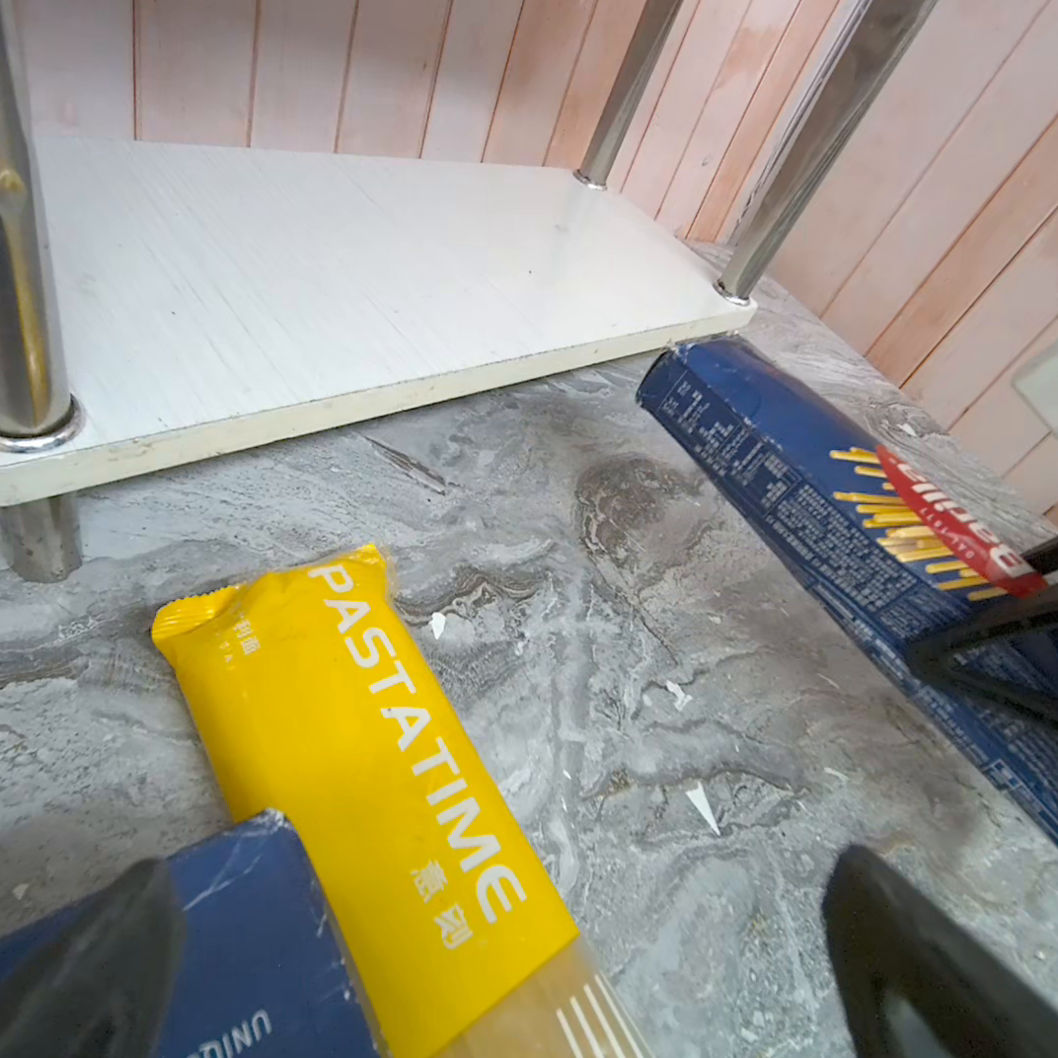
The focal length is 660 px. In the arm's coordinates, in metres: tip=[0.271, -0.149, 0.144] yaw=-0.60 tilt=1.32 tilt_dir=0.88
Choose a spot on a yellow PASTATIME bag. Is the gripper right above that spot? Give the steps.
Yellow PASTATIME bag: at (312, 691)
Going straight down, the gripper lands at: (395, 1018)
Error right in the picture: about -0.029 m
Error up in the picture: about 0.090 m
Picture right, in the arm's axes = (cos(yaw), sin(yaw)) = (cos(-0.60), sin(-0.60)) = (0.825, -0.565)
Picture up, in the arm's axes = (-sin(yaw), cos(yaw)) = (0.565, 0.825)
Move = error right * picture right + error up * picture up = -0.029 * (0.825, -0.565) + 0.090 * (0.565, 0.825) = (0.027, 0.091) m
Goal = tip + move = (0.271, -0.149) + (0.027, 0.091) = (0.298, -0.058) m
Distance to move = sqrt(0.027^2 + 0.091^2) = 0.095 m
Lined up (within 0.02 m)? 0.095 >= 0.02, so no
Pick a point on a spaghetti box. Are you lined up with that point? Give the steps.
Spaghetti box: at (265, 1016)
Going straight down, the gripper lands at: (395, 1018)
Error right in the picture: about -0.026 m
Error up in the picture: about -0.002 m
Picture right, in the arm's axes = (cos(yaw), sin(yaw)) = (cos(-0.60), sin(-0.60)) = (0.825, -0.565)
Picture up, in the arm's axes = (-sin(yaw), cos(yaw)) = (0.565, 0.825)
Move = error right * picture right + error up * picture up = -0.026 * (0.825, -0.565) + (-0.002) * (0.565, 0.825) = (-0.023, 0.013) m
Goal = tip + move = (0.271, -0.149) + (-0.023, 0.013) = (0.248, -0.136) m
Distance to move = sqrt((-0.023)^2 + 0.013^2) = 0.026 m
Lined up (within 0.02 m)? 0.026 >= 0.02, so no
